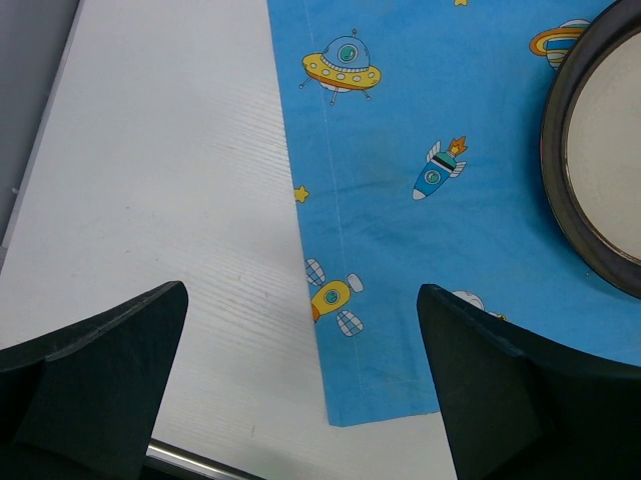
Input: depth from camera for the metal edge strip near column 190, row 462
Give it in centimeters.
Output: 30.9 centimeters
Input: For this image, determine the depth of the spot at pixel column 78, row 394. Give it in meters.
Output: 0.083 meters
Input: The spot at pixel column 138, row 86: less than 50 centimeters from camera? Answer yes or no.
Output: yes
